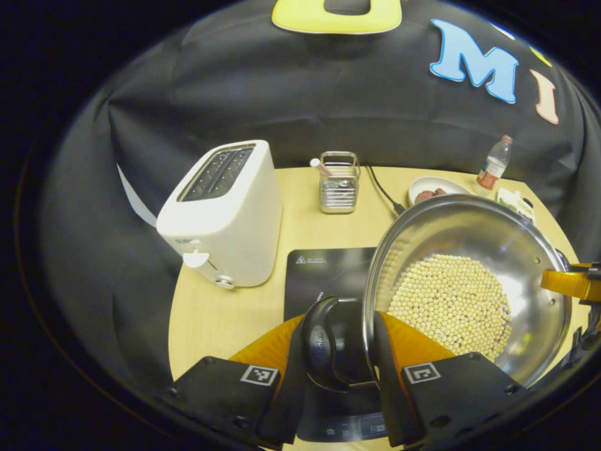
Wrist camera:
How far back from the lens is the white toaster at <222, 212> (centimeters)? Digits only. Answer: 20.5
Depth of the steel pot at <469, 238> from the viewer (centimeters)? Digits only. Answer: 18.2
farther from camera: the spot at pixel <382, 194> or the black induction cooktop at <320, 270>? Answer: spot at pixel <382, 194>
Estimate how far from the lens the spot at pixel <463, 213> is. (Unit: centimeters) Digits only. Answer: 17.0
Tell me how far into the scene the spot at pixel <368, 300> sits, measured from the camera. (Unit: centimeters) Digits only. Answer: 12.1
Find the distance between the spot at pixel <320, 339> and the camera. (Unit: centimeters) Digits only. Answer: 10.4
